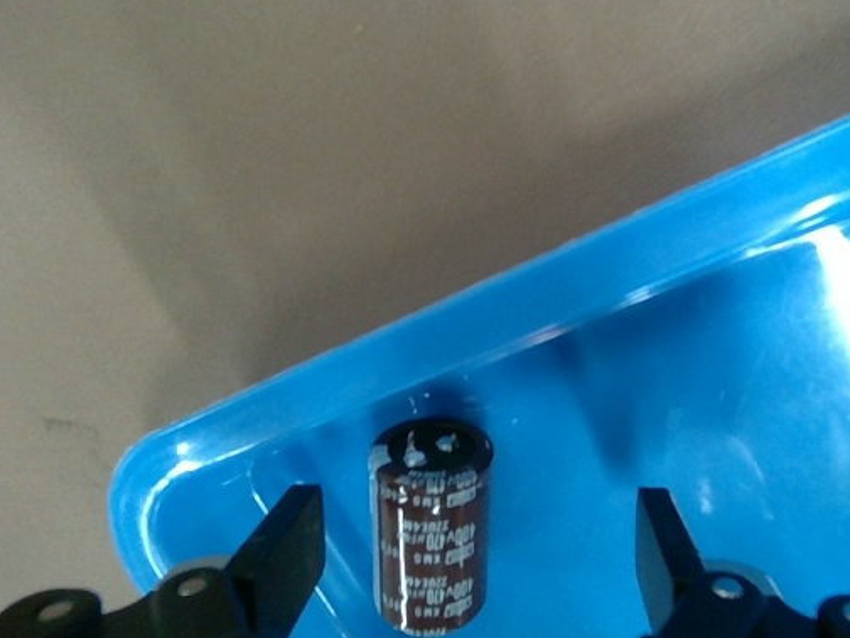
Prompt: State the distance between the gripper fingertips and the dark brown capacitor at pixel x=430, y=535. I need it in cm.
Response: around 1.8cm

